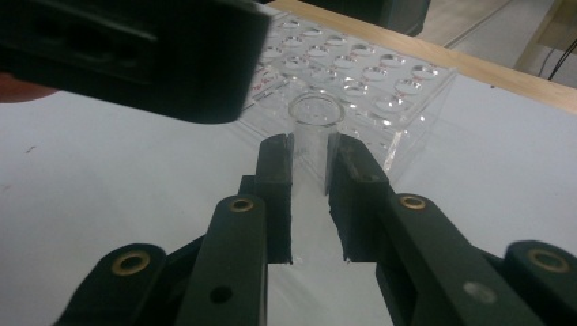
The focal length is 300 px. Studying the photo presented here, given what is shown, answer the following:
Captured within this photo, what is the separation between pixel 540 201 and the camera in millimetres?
210

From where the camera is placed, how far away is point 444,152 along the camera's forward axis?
244 mm

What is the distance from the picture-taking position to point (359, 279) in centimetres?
17.3

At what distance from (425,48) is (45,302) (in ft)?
1.578

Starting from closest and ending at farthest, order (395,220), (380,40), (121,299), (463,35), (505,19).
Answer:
(121,299), (395,220), (380,40), (463,35), (505,19)

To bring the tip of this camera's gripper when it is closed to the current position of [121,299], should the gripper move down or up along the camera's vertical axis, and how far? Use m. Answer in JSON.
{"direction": "down", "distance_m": 0.016}

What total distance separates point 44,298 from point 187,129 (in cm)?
15.2

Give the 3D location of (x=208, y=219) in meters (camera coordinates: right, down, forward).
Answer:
(-0.054, 0.038, 0.200)

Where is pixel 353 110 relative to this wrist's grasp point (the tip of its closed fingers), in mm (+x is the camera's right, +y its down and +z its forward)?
(30, -38, 65)

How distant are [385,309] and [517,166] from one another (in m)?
0.168

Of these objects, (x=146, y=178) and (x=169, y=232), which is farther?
(x=146, y=178)

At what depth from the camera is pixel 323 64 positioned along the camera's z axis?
0.205 m

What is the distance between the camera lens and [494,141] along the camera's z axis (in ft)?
0.832

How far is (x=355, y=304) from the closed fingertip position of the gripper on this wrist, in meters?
0.092

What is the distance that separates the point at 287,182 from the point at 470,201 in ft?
0.611

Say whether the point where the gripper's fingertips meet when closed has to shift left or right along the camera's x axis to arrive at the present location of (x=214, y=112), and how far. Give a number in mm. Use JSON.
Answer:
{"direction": "left", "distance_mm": 23}

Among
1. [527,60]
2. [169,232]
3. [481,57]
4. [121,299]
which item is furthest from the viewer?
[481,57]

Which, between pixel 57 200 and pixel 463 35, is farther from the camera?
pixel 463 35

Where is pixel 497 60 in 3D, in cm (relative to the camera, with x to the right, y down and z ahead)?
(124.6, -61.1, 174.9)

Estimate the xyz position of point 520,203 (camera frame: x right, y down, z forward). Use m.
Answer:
(0.166, 0.029, 0.210)

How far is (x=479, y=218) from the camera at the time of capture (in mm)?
201

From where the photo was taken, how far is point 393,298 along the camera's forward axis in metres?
0.073

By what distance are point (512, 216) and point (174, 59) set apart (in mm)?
238

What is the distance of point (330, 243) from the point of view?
7.40 inches

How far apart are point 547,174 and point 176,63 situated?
0.935ft

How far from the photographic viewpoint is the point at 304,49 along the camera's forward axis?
0.718 ft

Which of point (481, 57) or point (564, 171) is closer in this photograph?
point (564, 171)
